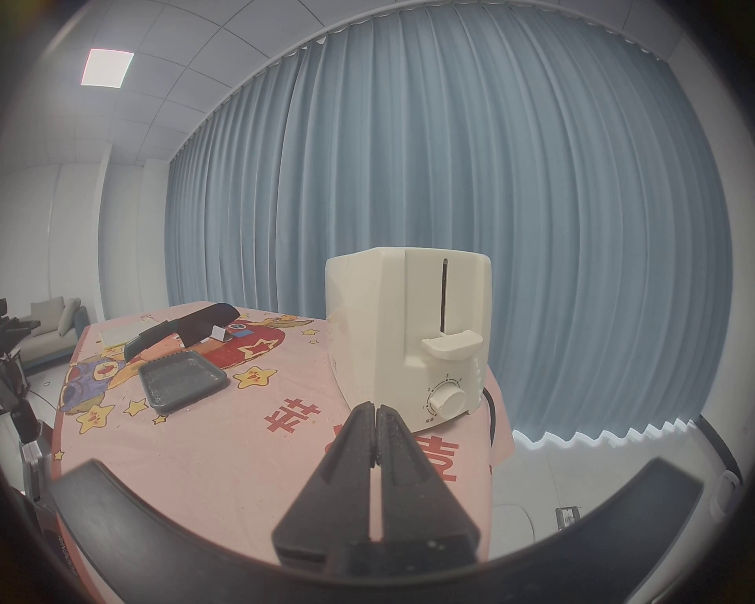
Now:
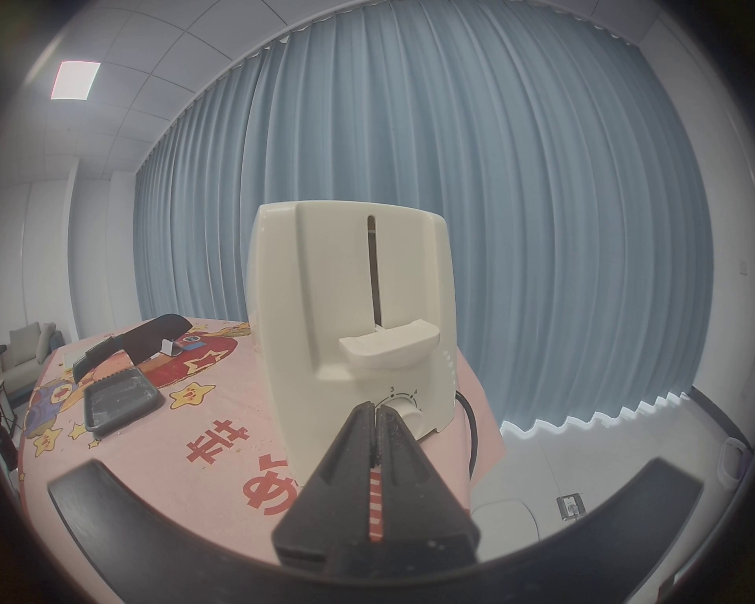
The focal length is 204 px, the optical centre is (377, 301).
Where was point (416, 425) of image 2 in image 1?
[458, 402]
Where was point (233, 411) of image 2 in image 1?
[300, 392]
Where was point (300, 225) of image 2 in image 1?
[406, 264]
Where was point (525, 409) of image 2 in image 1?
[536, 421]
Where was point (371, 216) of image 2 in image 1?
[445, 259]
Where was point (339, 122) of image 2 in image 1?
[378, 129]
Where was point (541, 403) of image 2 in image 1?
[552, 416]
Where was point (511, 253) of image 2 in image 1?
[536, 267]
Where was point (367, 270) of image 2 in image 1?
[440, 295]
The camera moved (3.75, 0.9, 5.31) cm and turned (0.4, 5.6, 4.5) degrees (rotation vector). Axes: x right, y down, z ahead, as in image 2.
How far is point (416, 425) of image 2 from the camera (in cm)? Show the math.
Same point in image 1: (458, 402)
Lens distortion: too large to triangulate
Depth by eye ≈ 10.3 cm
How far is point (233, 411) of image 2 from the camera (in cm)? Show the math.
Same point in image 1: (300, 392)
Lens distortion: too large to triangulate
Depth by eye ≈ 16.1 cm
